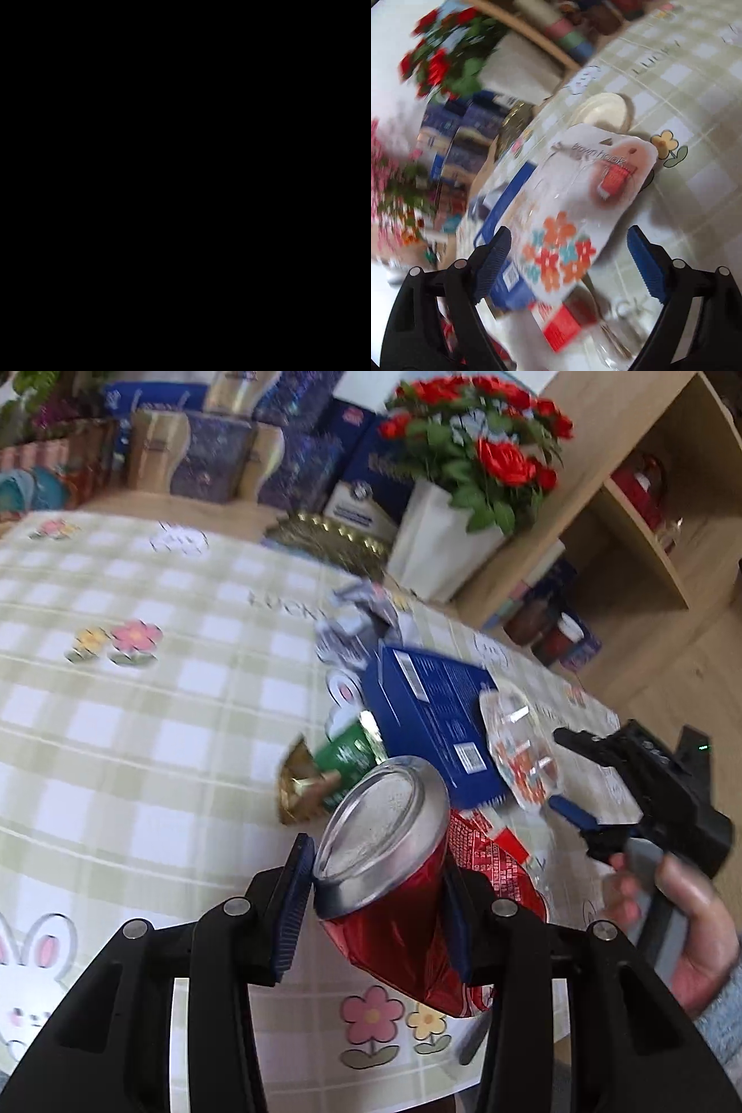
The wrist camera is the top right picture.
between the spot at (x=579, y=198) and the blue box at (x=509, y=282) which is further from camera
the blue box at (x=509, y=282)
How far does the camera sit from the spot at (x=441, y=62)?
0.205 m
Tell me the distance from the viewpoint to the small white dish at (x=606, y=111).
0.211 m
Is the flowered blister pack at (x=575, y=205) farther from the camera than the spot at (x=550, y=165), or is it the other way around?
the spot at (x=550, y=165)
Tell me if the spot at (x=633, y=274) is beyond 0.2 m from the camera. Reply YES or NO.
NO
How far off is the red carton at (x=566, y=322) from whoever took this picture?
0.127 m
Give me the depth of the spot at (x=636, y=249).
0.094 m
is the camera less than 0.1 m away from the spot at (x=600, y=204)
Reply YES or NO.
NO
